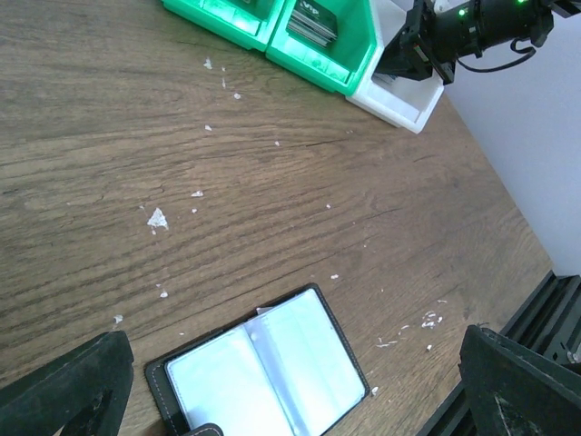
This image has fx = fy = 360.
Determine the lateral and vertical displacement of the end effector required to align it with the white plastic bin located at (404, 102) in the gripper's own frame. Measure in centimeters. 14.6 centimetres right, 1.7 centimetres up
which direction should the robot hand go, and how much, to face the green plastic two-compartment bin located at (245, 23) straight on
Measure in centimeters. 5.2 centimetres left, 10.4 centimetres up
After a 90 centimetres push forward along its pointing axis, is the end effector still shy of the green plastic two-compartment bin located at (245, 23)? (Y/N) N
